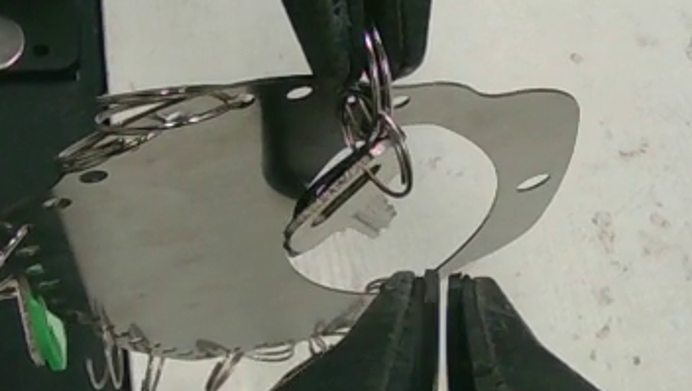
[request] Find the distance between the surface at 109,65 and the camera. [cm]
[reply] 40.3 centimeters
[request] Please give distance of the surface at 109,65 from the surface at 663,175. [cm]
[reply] 28.0 centimeters
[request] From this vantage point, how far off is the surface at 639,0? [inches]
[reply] 18.9 inches
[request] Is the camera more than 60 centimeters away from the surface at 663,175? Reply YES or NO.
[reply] NO
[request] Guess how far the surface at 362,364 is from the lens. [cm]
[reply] 10.0 centimeters
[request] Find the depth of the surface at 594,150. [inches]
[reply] 17.0 inches
